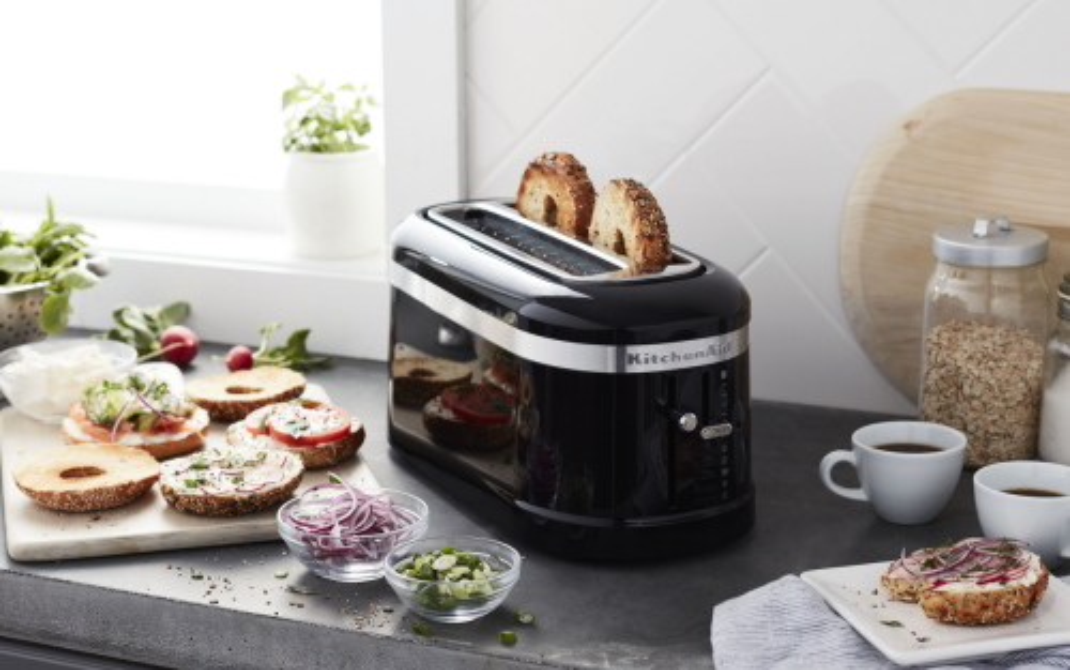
Q1. What does the glass storage jar at (987, 337) measure lengthwise? Round it.
A1. Somewhere around 0.2 m.

Q2. Edge to edge, how wide is the black toaster at (574, 382)? Round it.
A2. 0.2 m, roughly.

Q3. Across, is the white coffee cup at (902, 471) bigger than 0.03 m?
A3. Yes

